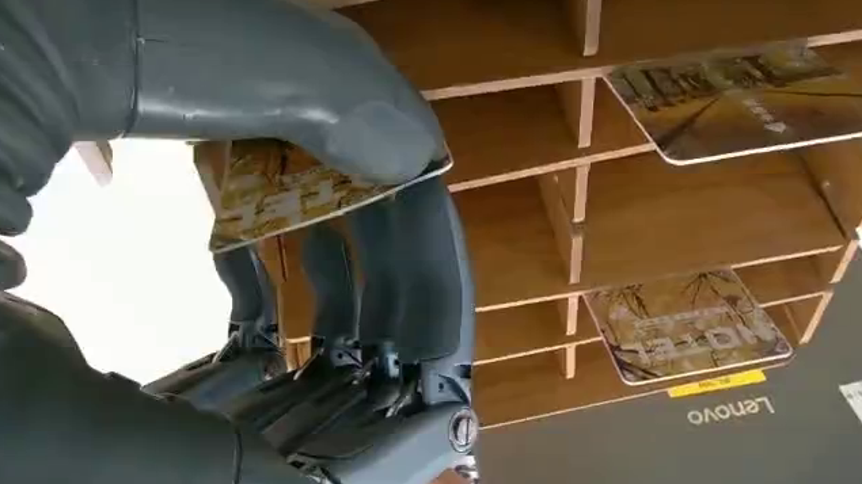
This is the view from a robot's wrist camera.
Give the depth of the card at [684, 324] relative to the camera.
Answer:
That's 19.3 centimeters.
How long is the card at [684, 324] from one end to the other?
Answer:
It measures roughly 5.5 centimeters.
